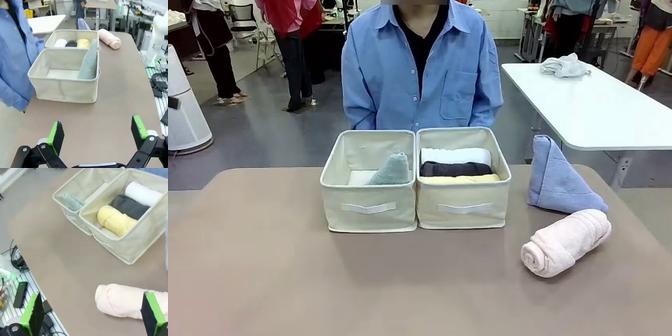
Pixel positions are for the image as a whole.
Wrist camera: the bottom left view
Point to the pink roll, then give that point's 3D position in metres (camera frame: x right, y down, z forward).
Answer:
(135,300), at (0.131, 0.125, 0.453)

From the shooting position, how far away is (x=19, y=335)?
88 mm

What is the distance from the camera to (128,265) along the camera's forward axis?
0.600 meters

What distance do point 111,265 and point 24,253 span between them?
1.536ft

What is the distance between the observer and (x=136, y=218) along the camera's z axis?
0.594 m

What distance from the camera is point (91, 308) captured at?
579 millimetres

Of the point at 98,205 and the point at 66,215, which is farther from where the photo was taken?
the point at 66,215

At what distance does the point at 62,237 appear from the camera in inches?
32.08

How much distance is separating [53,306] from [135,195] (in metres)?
0.507

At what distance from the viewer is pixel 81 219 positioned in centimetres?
67.0

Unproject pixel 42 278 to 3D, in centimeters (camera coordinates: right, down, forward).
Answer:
(-17.3, 10.9, 74.3)

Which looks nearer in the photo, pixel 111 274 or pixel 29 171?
pixel 111 274

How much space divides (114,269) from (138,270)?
8.3 centimetres

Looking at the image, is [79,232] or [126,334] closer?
[126,334]

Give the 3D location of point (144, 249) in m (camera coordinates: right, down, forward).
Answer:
(0.199, -0.009, 0.583)

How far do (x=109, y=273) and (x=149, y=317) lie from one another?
0.506 meters

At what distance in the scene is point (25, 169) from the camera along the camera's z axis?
4.009 m

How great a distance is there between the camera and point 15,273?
3.427 feet
